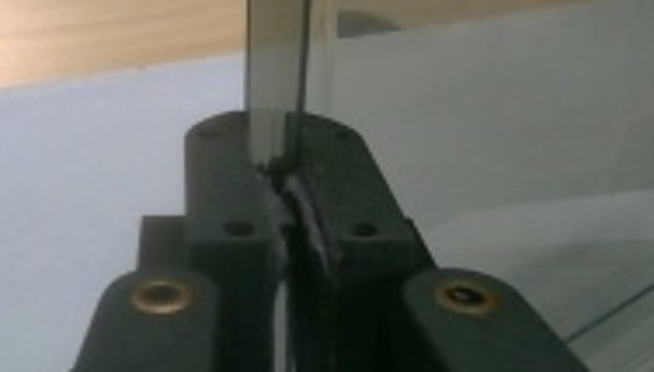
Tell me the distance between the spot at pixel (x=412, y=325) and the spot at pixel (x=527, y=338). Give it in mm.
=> 10 millimeters
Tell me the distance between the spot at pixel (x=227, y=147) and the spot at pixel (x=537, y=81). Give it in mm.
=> 102 millimeters
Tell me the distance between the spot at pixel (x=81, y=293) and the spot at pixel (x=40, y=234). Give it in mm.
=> 23 millimeters
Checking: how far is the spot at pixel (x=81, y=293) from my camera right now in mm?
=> 197 millimeters
